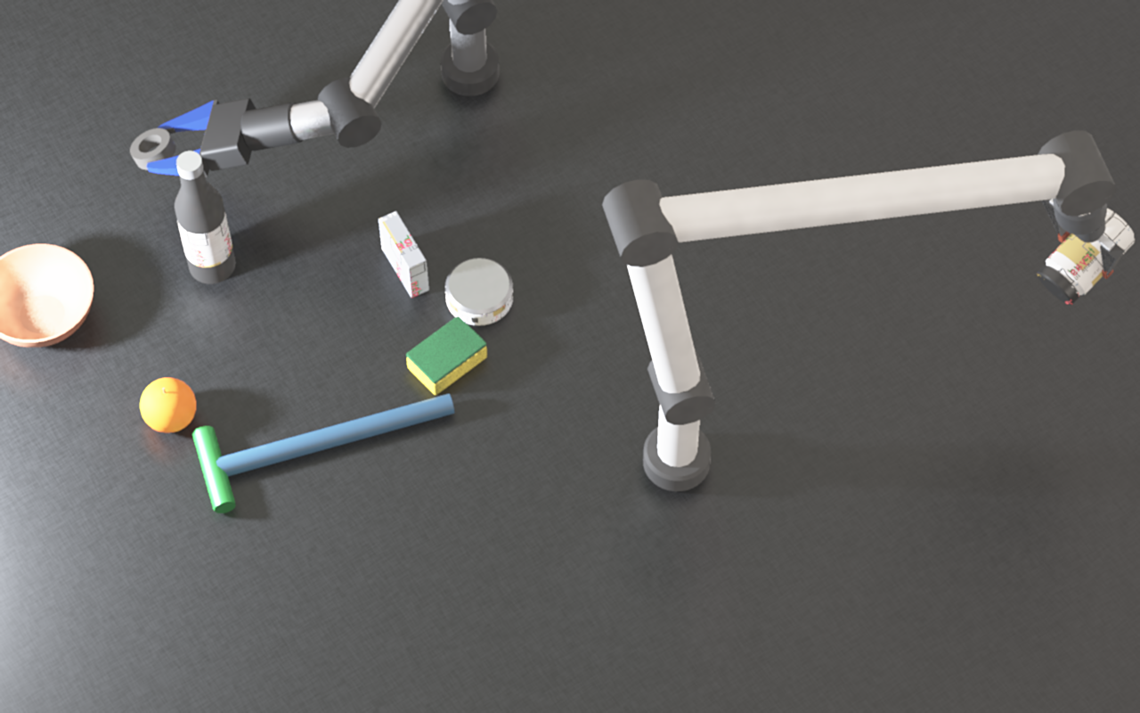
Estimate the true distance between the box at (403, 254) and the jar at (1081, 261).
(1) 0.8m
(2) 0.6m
1

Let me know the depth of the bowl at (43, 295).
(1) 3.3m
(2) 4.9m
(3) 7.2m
1

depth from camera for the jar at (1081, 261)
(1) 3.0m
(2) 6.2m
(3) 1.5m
1

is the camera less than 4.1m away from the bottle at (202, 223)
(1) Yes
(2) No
1

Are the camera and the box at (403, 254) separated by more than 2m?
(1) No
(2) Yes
2

